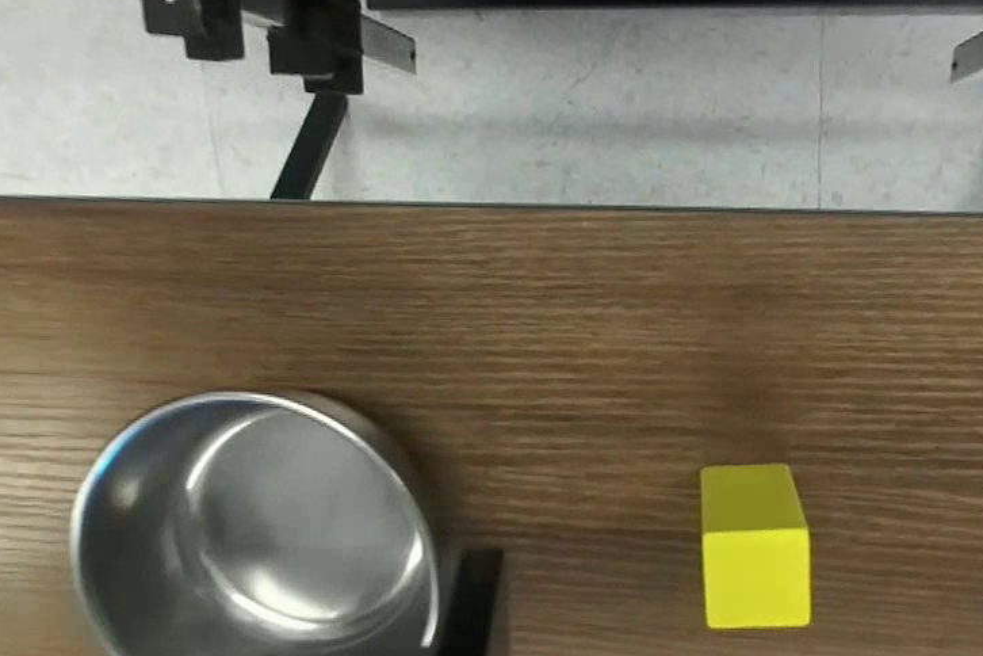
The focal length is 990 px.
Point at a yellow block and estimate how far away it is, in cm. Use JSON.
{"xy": [749, 504], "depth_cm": 29.7}
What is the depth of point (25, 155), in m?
1.07
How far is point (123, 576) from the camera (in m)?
0.33
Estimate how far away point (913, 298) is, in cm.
31.2
